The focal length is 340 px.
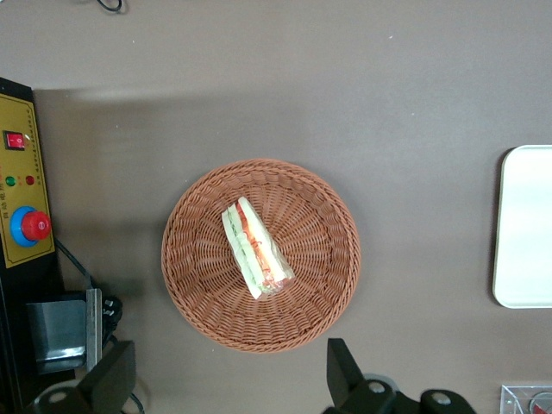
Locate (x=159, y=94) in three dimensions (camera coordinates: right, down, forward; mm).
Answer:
(-185, -182, 519)

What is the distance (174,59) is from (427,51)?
0.389m

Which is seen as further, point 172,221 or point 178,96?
point 178,96

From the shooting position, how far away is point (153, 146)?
0.527m

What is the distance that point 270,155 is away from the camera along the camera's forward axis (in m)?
0.529

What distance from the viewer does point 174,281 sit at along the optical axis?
1.634 ft

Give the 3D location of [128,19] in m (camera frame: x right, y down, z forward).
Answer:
(-0.229, -0.293, 0.506)

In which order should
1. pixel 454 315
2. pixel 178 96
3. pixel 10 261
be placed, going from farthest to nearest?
pixel 454 315, pixel 178 96, pixel 10 261

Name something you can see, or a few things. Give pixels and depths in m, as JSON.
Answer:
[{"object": "round reddish-brown wicker basket", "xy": [199, 285], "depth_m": 0.535}]

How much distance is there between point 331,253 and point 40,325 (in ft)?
1.440

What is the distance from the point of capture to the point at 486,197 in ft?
1.754

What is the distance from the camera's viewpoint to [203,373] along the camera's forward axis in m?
0.568

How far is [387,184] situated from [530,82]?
0.877 ft

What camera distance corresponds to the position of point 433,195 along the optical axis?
1.755 ft

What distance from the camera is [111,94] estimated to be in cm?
51.8

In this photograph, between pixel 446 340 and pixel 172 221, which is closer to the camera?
pixel 172 221

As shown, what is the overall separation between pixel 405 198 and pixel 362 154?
100mm

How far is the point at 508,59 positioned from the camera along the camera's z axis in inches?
20.13
